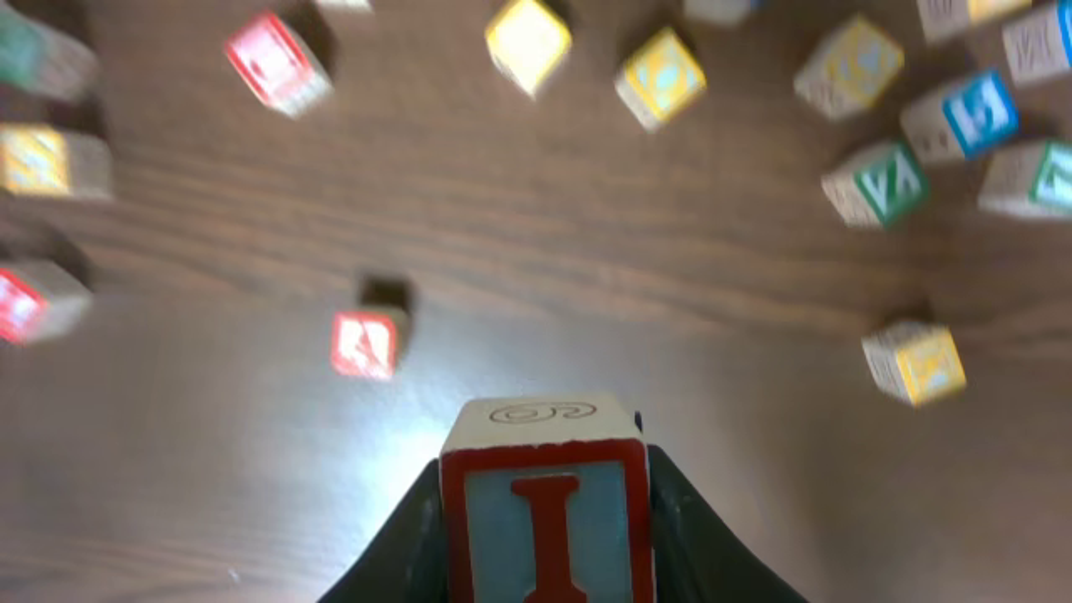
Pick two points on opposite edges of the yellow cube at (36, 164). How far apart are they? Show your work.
Real span ≈ 3.2 cm
Opposite edges: (36, 128), (36, 195)
Span in pixels = 195 − 128 = 67 px
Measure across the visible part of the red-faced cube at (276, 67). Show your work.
Real span ≈ 3.4 cm
Opposite edges: (250, 88), (306, 45)
Span in pixels = √((306 − 250)² + (88 − 45)²) = 71 px
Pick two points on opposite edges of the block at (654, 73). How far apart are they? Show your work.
Real span ≈ 3.5 cm
Opposite edges: (637, 52), (683, 110)
Span in pixels = √((683 − 637)² + (110 − 52)²) = 74 px
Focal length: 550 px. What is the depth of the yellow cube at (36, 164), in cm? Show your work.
Distance = focal length × real span ÷ span in pixels = 550 × 3.2 ÷ 67 = 26.3 cm
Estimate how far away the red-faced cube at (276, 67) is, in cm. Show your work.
Distance = focal length × real span ÷ span in pixels = 550 × 3.4 ÷ 71 = 26.3 cm
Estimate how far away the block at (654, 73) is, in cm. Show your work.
Distance = focal length × real span ÷ span in pixels = 550 × 3.5 ÷ 74 = 26.0 cm
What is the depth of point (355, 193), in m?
0.297
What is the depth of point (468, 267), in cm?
30.3
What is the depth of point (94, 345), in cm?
30.8
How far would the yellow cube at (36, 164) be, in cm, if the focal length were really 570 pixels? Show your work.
Distance = focal length × real span ÷ span in pixels = 570 × 3.2 ÷ 67 = 27.2 cm
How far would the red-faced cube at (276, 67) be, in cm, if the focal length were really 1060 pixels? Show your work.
Distance = focal length × real span ÷ span in pixels = 1060 × 3.4 ÷ 71 = 50.8 cm
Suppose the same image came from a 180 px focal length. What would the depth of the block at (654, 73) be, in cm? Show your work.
Distance = focal length × real span ÷ span in pixels = 180 × 3.5 ÷ 74 = 8.5 cm
